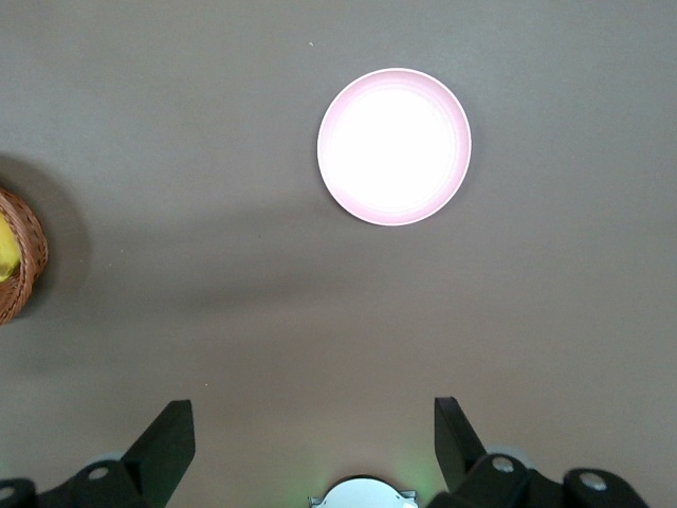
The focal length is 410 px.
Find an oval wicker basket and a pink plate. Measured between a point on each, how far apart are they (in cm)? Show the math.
Oval wicker basket: pixel (24, 224), depth ~ 53.0 cm
Pink plate: pixel (394, 140), depth ~ 53.2 cm
Difference across the image ~ 49.5 cm
Depth difference = 53.2 - 53.0 = 0.2 cm
Straight-line distance = sqrt(difference across the image**2 + depth difference**2) = sqrt(49.5**2 + 0.2**2) = 49.5 cm
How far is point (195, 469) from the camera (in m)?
0.69
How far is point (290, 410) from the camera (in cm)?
64.8
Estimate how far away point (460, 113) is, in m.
0.51
